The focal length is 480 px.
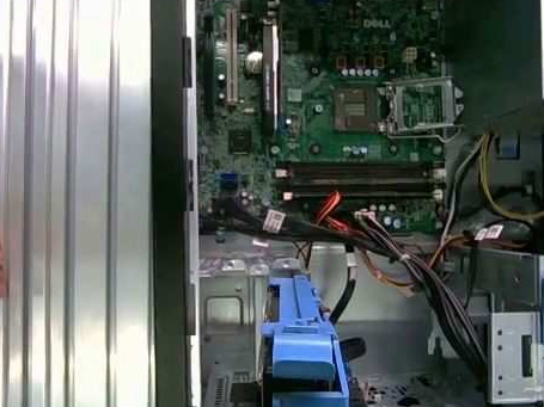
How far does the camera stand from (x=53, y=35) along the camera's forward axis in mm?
453

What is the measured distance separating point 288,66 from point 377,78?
0.085 metres

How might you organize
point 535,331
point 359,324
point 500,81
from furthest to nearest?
point 359,324 → point 500,81 → point 535,331

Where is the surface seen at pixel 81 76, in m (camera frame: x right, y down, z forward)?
(-0.181, -0.121, 0.453)

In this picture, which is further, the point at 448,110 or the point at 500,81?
the point at 448,110

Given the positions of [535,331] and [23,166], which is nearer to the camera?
[535,331]

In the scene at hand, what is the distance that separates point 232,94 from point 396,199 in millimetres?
181

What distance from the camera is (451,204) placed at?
453 millimetres

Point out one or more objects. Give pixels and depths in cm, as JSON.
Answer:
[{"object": "blue carrier", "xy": [304, 402], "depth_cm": 12.6}, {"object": "cage floor", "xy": [404, 390], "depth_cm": 44.3}]

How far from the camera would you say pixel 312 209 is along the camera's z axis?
44.1 centimetres

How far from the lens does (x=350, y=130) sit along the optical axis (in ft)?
1.480

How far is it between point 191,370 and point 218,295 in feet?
0.543

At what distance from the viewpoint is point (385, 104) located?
1.495ft

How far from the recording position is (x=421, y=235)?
1.506 feet

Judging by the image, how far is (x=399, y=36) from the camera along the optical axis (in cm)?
45.8

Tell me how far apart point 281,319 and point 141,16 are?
39.3cm

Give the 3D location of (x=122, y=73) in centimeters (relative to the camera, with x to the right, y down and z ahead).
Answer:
(-14.3, -12.5, 45.6)

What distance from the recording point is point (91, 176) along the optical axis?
450 mm
